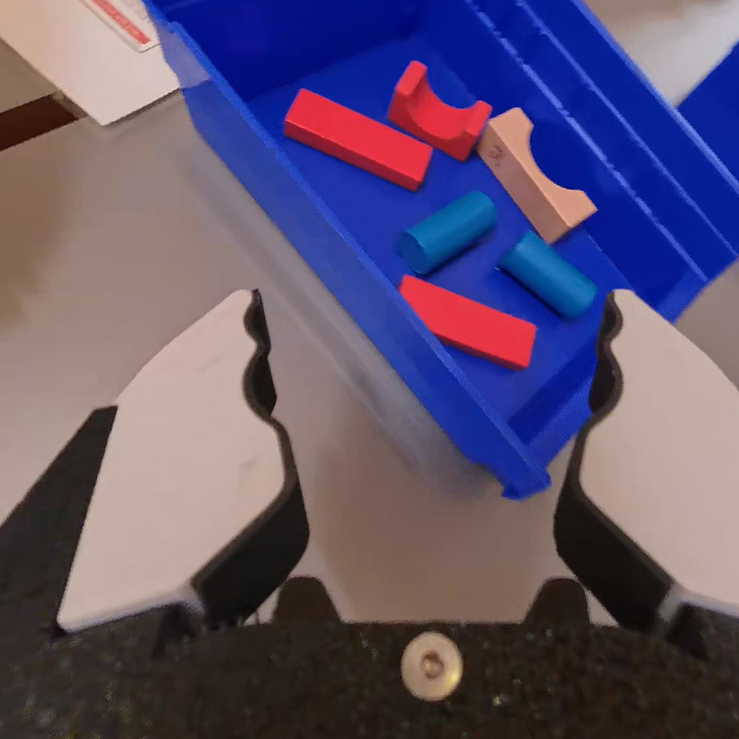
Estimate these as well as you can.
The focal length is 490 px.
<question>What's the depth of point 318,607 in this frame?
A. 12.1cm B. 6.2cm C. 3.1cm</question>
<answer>B.</answer>
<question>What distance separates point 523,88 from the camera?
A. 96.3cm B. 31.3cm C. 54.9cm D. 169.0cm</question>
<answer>B.</answer>
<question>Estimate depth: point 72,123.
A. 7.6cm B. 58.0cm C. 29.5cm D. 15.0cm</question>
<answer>C.</answer>
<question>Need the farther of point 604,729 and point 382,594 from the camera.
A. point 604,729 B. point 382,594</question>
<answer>B.</answer>
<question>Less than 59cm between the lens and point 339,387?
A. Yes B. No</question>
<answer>A.</answer>
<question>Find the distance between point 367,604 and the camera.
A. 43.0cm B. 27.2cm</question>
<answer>B.</answer>
